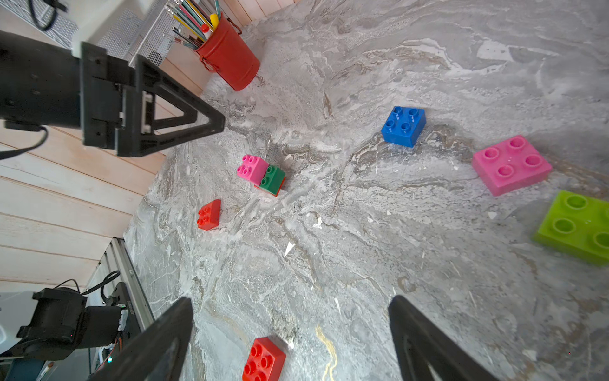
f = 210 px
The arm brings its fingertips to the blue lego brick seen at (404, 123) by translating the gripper 4.5 inches right, 1.8 inches up and 6.4 inches forward.
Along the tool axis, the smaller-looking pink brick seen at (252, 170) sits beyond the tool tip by 7.9 inches.
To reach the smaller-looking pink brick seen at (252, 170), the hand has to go left.
